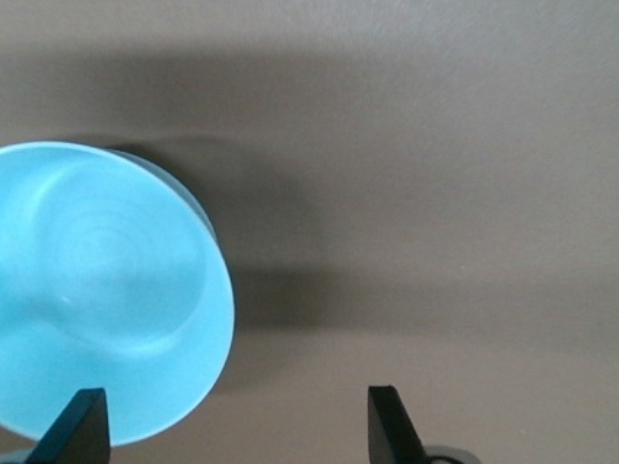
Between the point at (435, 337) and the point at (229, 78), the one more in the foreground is the point at (229, 78).
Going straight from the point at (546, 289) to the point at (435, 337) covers 2.1 inches.
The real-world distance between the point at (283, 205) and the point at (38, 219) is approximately 4.2 inches.
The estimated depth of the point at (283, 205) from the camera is 9.4 inches.
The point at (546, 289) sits 10.0 inches from the camera.
